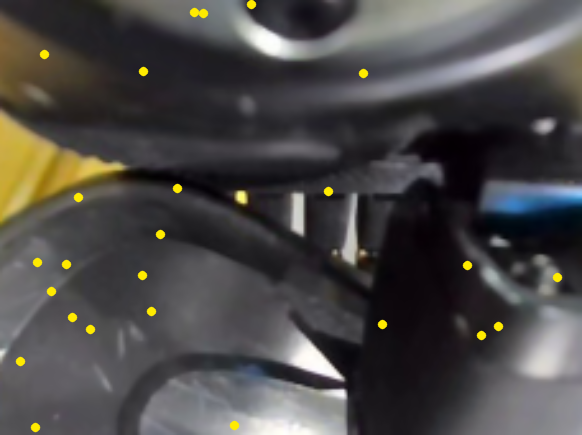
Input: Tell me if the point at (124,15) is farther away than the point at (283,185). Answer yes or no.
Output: no
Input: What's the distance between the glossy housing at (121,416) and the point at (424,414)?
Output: 8.3 cm
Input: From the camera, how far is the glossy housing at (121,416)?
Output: 9.6 cm
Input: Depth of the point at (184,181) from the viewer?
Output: 8.2 cm
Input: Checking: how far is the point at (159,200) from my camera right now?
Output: 8.2 cm
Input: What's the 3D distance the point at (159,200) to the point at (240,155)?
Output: 3.2 cm
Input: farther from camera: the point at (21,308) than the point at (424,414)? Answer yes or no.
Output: yes
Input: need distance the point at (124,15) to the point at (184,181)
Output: 3.8 cm
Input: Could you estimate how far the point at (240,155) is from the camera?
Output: 5.8 cm
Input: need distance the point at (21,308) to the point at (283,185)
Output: 7.0 cm
